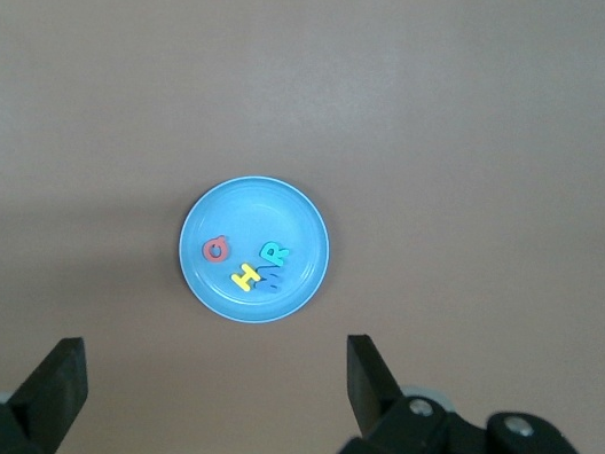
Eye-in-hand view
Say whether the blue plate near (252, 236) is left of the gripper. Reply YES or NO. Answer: NO.
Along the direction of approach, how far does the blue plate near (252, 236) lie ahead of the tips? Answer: 17.1 inches.
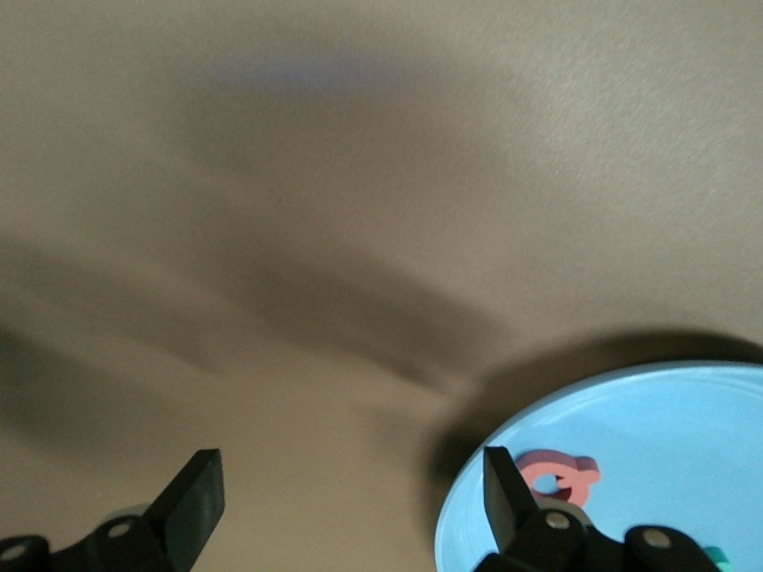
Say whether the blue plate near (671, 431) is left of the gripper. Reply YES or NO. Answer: NO.
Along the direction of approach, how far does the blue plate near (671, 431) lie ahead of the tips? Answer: 1.0 inches.
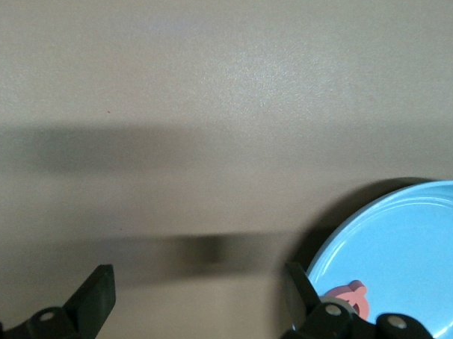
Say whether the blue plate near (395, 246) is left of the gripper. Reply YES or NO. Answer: NO.
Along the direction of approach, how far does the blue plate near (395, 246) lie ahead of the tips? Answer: 1.7 inches.
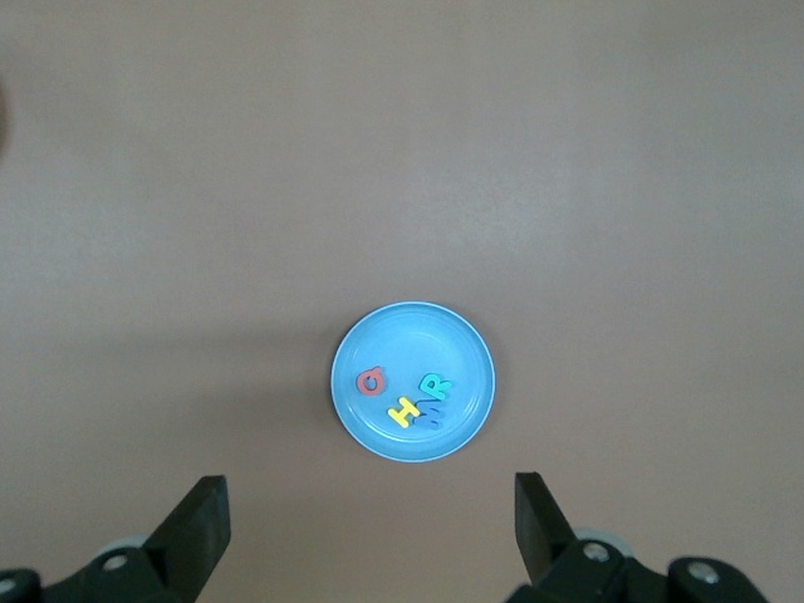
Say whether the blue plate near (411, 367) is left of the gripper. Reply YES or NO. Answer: NO.
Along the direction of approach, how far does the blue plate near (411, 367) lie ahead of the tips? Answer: 17.1 inches.
